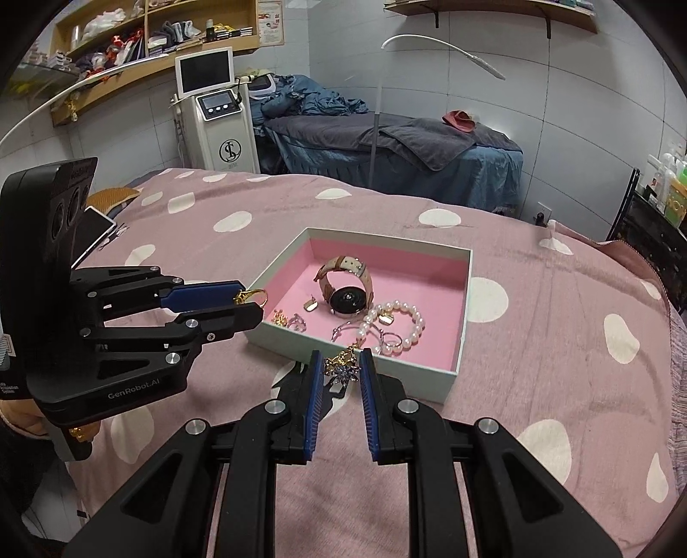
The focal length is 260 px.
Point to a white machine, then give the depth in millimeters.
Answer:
(219,125), 1088 millimeters

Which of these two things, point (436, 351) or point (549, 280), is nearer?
point (436, 351)

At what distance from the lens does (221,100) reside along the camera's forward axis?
1042mm

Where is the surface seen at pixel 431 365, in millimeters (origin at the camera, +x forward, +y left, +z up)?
(211, -76, -65)

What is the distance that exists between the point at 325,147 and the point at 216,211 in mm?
847

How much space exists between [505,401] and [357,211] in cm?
34.6

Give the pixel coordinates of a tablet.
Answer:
(95, 232)

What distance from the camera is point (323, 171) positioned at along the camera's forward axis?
120.1 centimetres

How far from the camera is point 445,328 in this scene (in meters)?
0.237

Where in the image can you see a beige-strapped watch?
[348,292]

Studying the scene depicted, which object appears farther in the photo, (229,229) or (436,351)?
(229,229)

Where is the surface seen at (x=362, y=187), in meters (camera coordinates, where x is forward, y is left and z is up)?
(1.010, -0.078, 0.413)

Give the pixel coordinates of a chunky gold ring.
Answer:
(253, 296)

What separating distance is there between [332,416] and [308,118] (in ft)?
5.579

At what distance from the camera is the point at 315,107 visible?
146.3cm

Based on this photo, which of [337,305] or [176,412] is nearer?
[176,412]

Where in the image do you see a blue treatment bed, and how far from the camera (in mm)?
[385, 154], 794 mm

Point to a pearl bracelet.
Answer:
(399, 318)

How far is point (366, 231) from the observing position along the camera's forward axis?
37.0cm

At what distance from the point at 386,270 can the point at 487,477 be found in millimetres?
271

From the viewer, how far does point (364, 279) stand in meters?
0.242

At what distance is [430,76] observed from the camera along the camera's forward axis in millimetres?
1107

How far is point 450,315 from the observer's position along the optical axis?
0.808 ft
